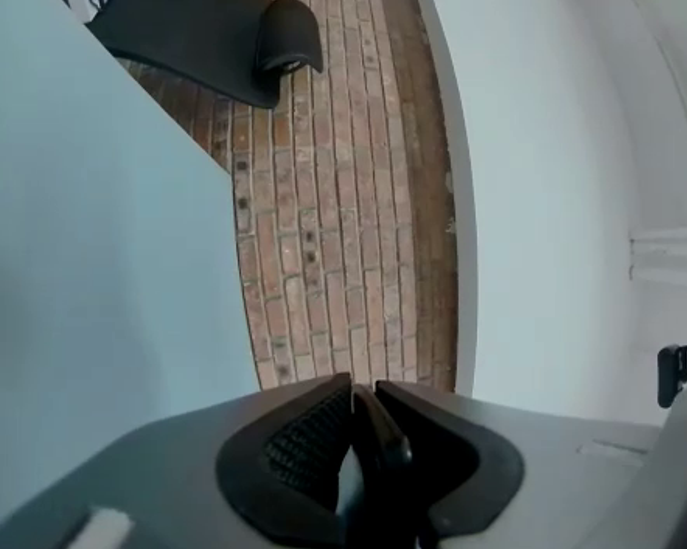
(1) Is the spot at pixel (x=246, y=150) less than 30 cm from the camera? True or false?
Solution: False.
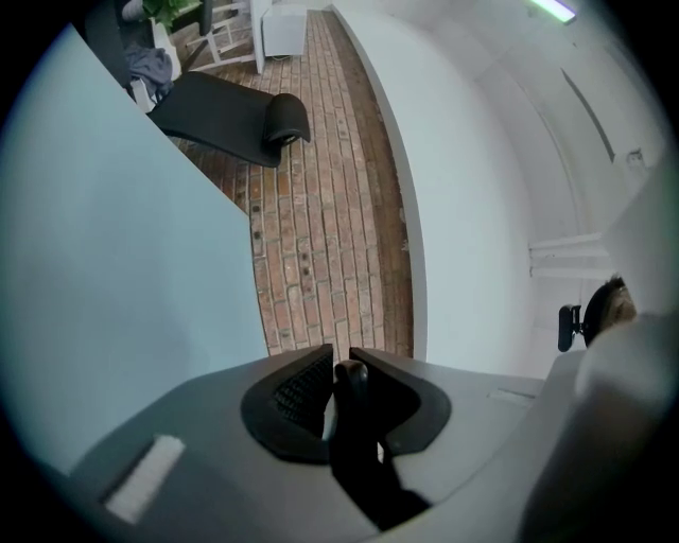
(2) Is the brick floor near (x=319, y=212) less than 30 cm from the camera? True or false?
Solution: False.
